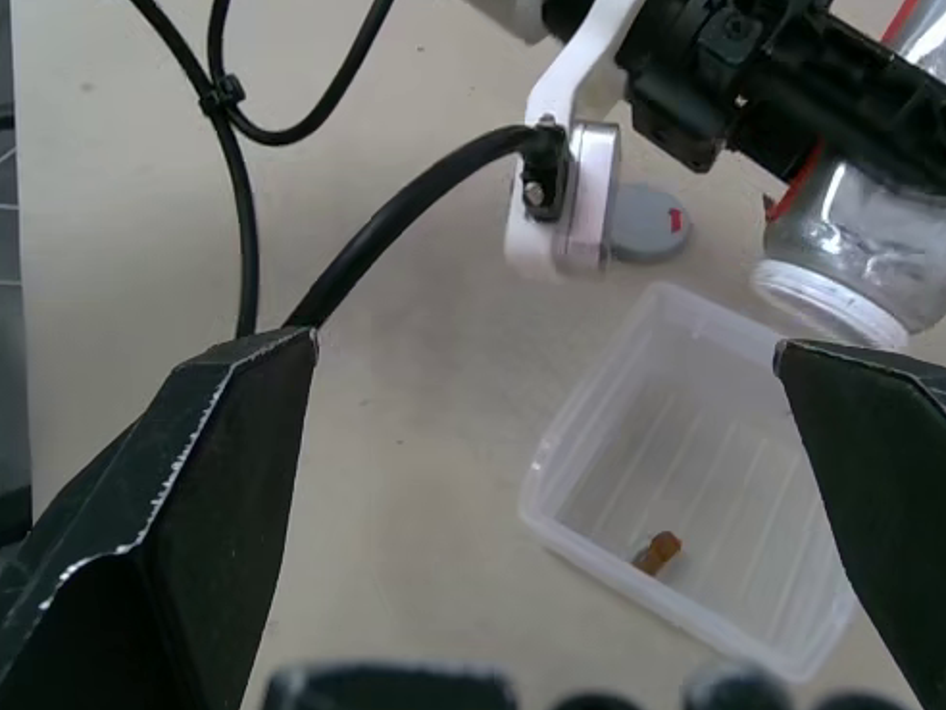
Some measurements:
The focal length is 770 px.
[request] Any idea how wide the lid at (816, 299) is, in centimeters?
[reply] 1.3cm.
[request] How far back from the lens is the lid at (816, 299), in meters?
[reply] 0.194m.
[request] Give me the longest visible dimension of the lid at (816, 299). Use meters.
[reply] 0.042m.
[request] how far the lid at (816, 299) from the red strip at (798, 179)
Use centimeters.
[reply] 3.4cm.
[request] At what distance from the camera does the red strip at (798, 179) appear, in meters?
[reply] 0.206m.
